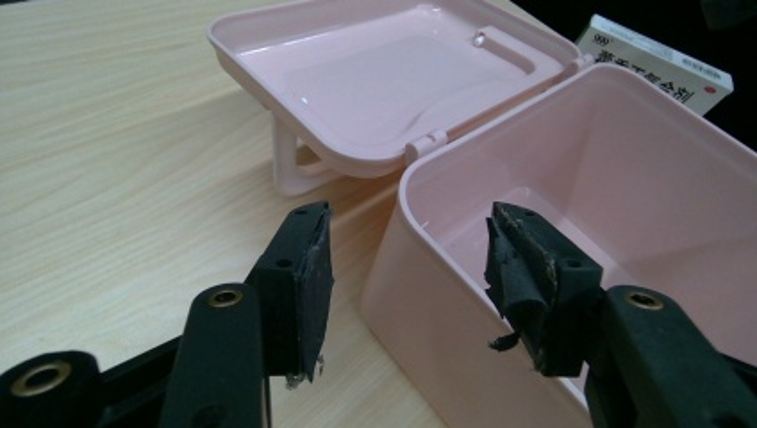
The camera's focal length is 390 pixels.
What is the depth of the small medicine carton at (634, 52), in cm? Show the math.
True size ≈ 13.9 cm
Endpoints: (588, 28), (722, 98)
Apparent size = √((722 - 588)² + (98 - 28)²) = 151 px
Distance from the camera = focal length × true size / apparent size = 390 × 13.9 / 151 = 35.9 cm
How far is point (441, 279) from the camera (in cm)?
15.3
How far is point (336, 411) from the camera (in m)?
0.22
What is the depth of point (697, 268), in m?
0.28
